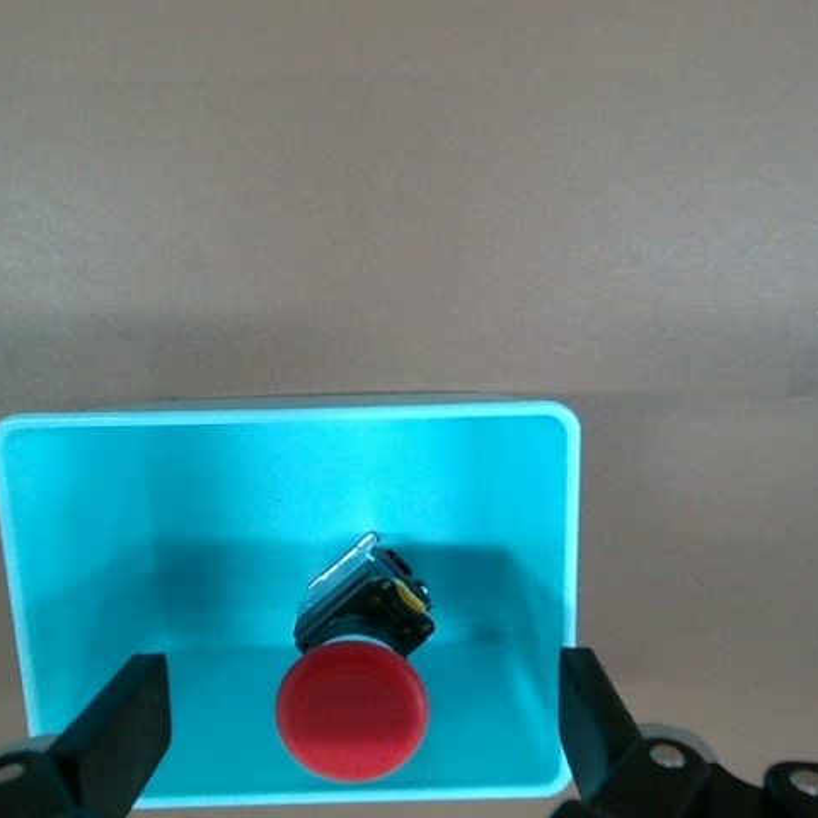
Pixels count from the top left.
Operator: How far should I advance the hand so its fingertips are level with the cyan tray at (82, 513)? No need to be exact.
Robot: 0.03 m along the approach axis.
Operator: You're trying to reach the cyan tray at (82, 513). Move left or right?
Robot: Looks like left.
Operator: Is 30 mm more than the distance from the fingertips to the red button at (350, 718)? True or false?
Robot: true
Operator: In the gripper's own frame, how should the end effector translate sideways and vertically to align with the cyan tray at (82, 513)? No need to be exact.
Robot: Go 0.08 m to the left and 0.03 m up.
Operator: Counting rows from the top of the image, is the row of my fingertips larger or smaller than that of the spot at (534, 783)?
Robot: The row number is smaller for the fingertips.
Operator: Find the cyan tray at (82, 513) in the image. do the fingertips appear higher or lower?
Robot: The fingertips are lower in the image.
